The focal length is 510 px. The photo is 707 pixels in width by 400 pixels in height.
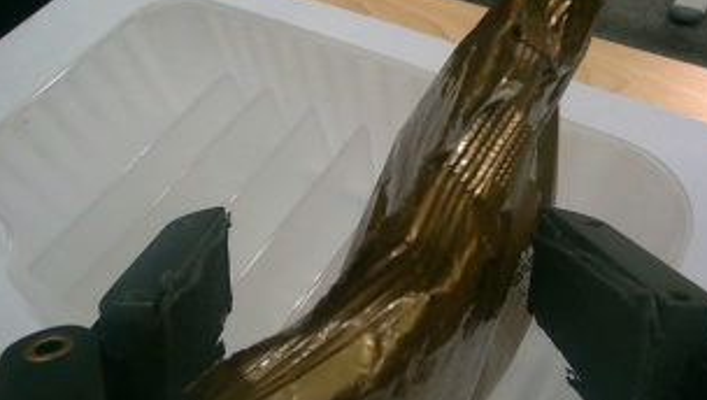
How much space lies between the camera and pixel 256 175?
0.711 feet

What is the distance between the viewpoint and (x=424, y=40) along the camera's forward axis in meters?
0.333

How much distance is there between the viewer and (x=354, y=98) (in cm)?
21.3

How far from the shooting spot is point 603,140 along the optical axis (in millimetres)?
157

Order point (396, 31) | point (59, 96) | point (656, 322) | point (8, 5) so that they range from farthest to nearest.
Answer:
point (8, 5) > point (396, 31) > point (59, 96) > point (656, 322)

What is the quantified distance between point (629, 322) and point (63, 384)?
0.238 feet

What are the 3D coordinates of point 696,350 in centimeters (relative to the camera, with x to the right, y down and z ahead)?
(4.5, 2.0, 6.6)

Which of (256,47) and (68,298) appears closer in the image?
(68,298)

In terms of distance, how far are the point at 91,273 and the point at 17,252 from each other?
46 millimetres

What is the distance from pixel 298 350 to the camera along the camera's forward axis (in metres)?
0.048

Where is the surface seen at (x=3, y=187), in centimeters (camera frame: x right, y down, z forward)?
(-14.8, -0.5, 20.8)

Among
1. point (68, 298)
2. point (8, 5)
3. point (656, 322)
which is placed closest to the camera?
point (656, 322)

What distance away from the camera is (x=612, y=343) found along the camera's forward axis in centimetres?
7.2

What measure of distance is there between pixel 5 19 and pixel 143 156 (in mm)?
371

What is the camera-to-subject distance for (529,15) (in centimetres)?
6.4

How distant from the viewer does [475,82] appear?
66 mm

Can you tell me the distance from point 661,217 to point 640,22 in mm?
1275

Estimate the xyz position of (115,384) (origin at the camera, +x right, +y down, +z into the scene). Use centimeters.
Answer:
(-3.3, 2.5, 6.7)

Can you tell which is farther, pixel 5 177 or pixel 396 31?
pixel 396 31

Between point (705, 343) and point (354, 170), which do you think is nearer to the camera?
point (705, 343)

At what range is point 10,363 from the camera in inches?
2.39

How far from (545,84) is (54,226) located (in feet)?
0.755

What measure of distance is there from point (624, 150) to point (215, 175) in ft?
0.526
